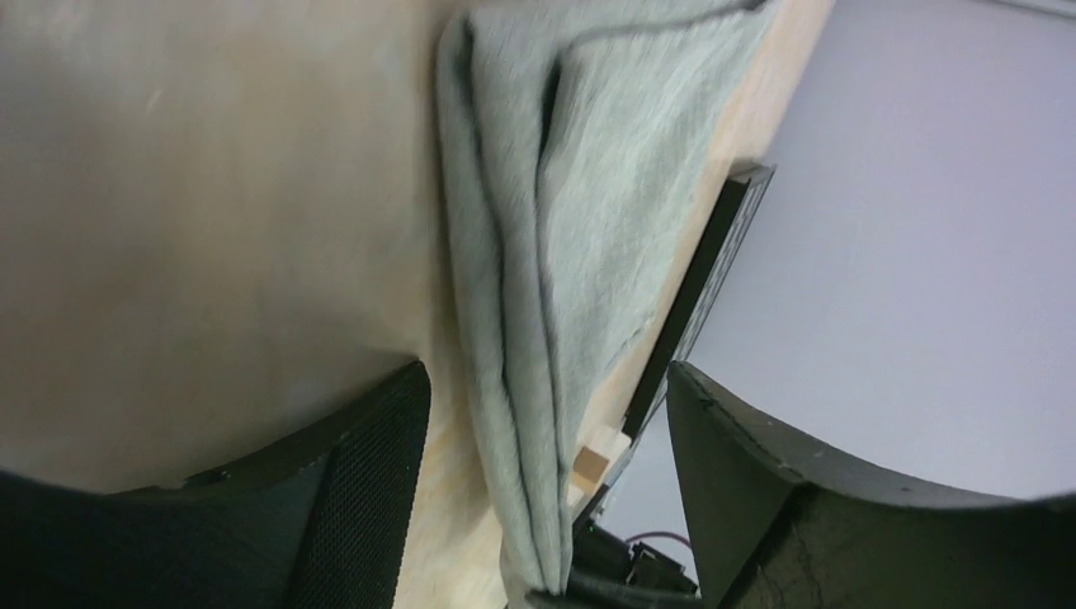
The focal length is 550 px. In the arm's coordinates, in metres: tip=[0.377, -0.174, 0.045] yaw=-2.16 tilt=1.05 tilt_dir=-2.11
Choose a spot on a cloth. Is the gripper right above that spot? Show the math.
Cloth: pixel (591, 222)
Going straight down, the gripper lands at: (536, 370)
Error right in the image ≈ 0.062 m
Error up in the image ≈ 0.002 m
Image right, in the arm's axes = (cos(yaw), sin(yaw)) = (cos(-2.16), sin(-2.16)) = (-0.556, -0.831)
Image up, in the arm's axes = (-sin(yaw), cos(yaw)) = (0.831, -0.556)
Move = error right × image right + error up × image up = 0.062 × (-0.556, -0.831) + 0.002 × (0.831, -0.556) = (-0.033, -0.053) m
New position = tip + move = (0.377, -0.174) + (-0.033, -0.053) = (0.344, -0.227) m
Distance to move = √((-0.033)² + (-0.053)²) = 0.062 m
Lined up (within 0.02 m)? 0.062 ≥ 0.02, so no
